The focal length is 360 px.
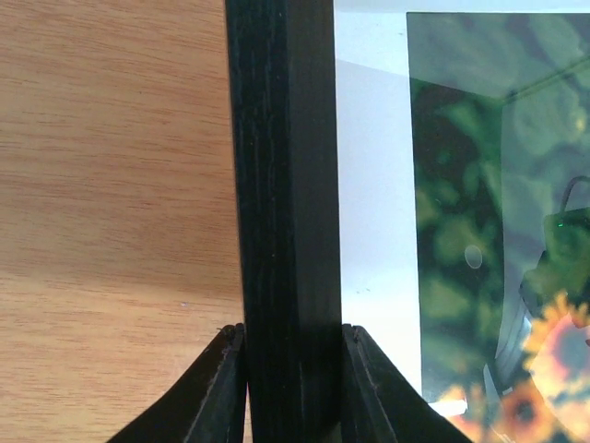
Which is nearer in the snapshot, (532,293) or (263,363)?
(263,363)

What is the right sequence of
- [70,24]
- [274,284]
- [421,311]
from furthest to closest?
[421,311] → [70,24] → [274,284]

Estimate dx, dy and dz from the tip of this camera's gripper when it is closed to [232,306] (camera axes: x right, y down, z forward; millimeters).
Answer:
(-24, 0, 45)

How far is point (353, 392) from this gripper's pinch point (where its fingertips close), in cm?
3.6

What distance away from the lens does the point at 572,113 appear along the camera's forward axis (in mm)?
152

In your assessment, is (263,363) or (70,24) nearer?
(263,363)

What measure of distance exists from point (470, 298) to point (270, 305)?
0.112m

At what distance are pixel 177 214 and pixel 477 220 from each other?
0.121 m

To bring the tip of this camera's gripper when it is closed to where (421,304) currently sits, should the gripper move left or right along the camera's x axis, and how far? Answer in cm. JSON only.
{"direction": "right", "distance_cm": 5.3}

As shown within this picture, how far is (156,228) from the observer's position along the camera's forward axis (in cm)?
13.4

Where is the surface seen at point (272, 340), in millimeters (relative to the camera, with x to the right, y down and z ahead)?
(-4, 25, 75)

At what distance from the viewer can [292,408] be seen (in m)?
0.075

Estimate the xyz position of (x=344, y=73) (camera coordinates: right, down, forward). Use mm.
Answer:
(20, -56, 139)

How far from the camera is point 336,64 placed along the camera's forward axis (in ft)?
0.453

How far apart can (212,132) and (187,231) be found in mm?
38

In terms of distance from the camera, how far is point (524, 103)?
149 millimetres

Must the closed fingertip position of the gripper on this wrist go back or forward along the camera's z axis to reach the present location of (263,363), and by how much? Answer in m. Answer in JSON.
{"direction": "back", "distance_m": 0.022}

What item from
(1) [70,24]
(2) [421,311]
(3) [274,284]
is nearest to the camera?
(3) [274,284]

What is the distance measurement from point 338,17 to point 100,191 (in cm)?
11.0

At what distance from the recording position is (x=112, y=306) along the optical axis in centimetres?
13.4

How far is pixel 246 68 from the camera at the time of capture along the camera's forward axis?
2.77 inches

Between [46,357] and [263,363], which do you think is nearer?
[263,363]

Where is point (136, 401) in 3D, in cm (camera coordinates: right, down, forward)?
(-6.0, 7.0, 13.8)

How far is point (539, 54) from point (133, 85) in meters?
0.163

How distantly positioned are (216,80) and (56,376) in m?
0.125

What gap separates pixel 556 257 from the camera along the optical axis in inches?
6.10

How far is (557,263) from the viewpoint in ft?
0.509
